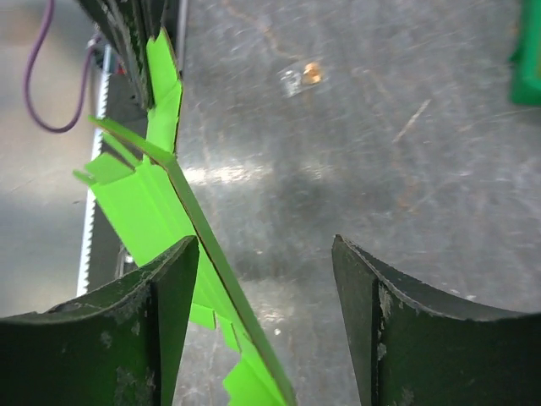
I want to know how far the surface at (145, 271) is from the camera.
[A] 17.1 cm
[B] 10.2 cm
B
What distance is the surface at (491, 150) from the camera at?
[A] 9.8 cm
[B] 15.5 cm
[C] 38.8 cm
[D] 24.5 cm
C
quick q: the surface at (247, 293) under 70 cm from the cam?
[A] No
[B] Yes
B
How far back from the lens is the surface at (320, 372)?
[A] 113.5 cm
[B] 195.2 cm
[C] 38.4 cm
[D] 66.0 cm
C
please estimate depth for the surface at (67, 256)
[A] 90.9 cm
[B] 179.2 cm
[C] 353.2 cm
[D] 46.1 cm
D
